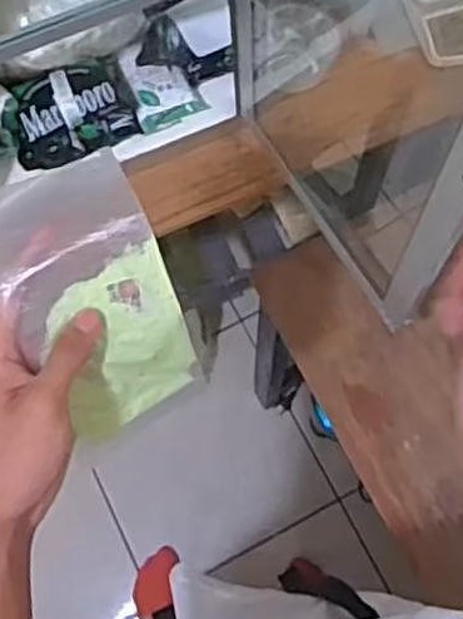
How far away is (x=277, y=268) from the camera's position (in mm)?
956

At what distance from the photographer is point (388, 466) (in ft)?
2.919

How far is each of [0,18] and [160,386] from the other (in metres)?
0.439

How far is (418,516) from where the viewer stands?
0.882 metres

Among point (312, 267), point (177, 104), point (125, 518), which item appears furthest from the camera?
point (125, 518)

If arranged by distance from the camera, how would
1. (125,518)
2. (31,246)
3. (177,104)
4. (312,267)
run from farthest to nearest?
(125,518) > (312,267) > (177,104) > (31,246)

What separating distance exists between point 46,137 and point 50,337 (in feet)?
1.277

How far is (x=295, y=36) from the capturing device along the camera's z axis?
2.867 feet

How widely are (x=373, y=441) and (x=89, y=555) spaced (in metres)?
0.800

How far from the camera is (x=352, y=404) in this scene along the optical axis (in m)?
0.908

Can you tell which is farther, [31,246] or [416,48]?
[416,48]

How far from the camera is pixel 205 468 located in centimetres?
158.3

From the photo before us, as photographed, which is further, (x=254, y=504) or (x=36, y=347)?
(x=254, y=504)

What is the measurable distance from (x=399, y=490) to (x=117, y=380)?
462mm

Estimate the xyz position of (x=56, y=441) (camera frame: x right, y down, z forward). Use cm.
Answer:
(-9.9, 7.3, 47.0)

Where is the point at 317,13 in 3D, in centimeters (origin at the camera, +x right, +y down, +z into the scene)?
(9.2, -31.9, 85.7)

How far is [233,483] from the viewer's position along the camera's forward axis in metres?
1.588

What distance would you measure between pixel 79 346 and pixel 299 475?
116.5 centimetres

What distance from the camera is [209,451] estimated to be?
1585 mm

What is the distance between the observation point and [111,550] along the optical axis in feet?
5.037

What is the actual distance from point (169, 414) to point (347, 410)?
0.728m

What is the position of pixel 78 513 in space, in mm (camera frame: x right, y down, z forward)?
(-279, 364, 1524)

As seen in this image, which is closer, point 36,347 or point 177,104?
point 36,347
